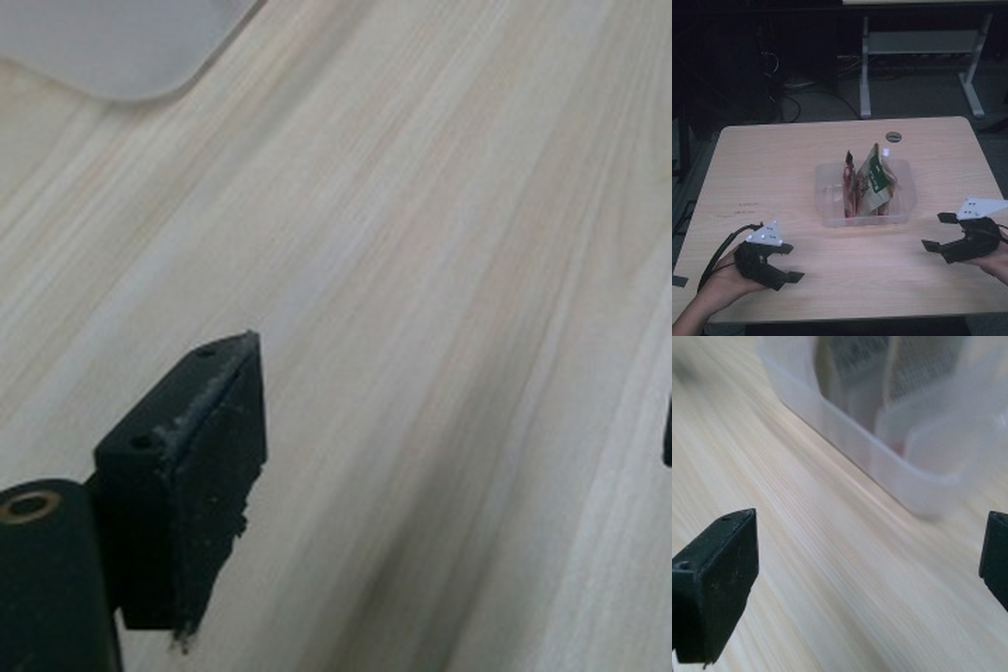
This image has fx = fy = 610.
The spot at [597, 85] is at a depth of 7.8 inches.
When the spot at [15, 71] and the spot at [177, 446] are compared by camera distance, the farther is the spot at [15, 71].
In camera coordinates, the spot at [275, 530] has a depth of 5.5 inches.
